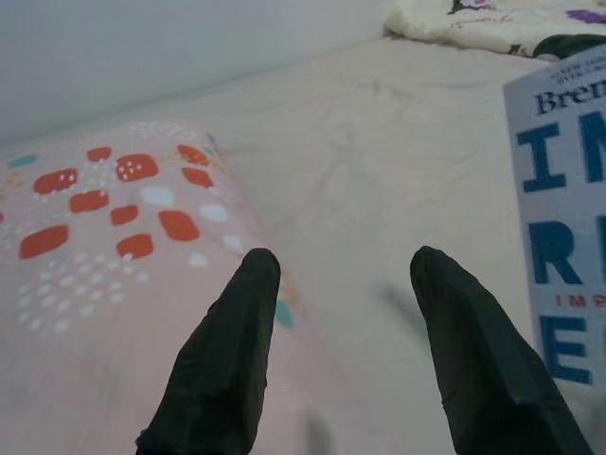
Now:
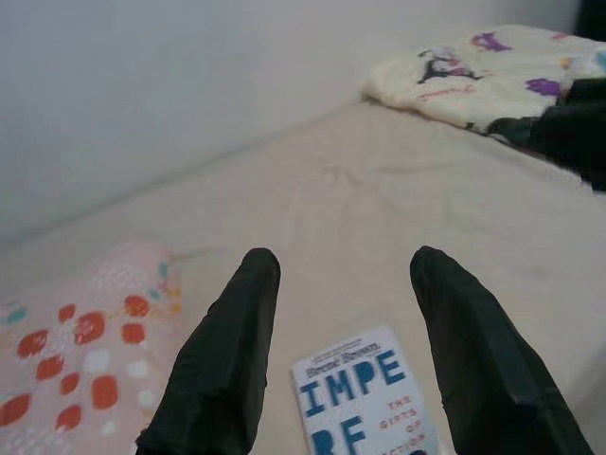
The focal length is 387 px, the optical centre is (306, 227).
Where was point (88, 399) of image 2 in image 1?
[158, 229]
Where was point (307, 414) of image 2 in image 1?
hidden
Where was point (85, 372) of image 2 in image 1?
[145, 204]
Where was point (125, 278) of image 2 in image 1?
[169, 132]
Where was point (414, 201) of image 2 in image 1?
[472, 109]
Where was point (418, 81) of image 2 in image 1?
[448, 13]
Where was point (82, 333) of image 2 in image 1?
[128, 171]
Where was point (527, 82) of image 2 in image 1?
[568, 12]
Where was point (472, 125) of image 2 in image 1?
[517, 48]
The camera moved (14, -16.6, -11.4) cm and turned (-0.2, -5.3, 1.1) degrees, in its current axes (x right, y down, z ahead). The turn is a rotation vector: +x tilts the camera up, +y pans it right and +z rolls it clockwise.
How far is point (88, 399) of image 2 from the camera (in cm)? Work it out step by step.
Match in image 1: (158, 229)
Lens distortion: small
With the camera's turn undone = (158, 229) rotated by (0.2, 5.3, -1.1) degrees = (198, 230)
Disparity in y = 230 - 399 = -169 px
Pixels from centre = 230 - 227 = 3 px
Depth = (focal length * move down - pixels from centre * move ahead) / disparity = (387 * (-16.6) - 3 * (-11.4)) / (-169) = (-6424.2 - (-34.2)) / (-169) = -6390 / (-169) = 37.8 cm
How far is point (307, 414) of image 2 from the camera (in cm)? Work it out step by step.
Match in image 1: hidden, so can't triangulate
Depth by eye: about 46.5 cm
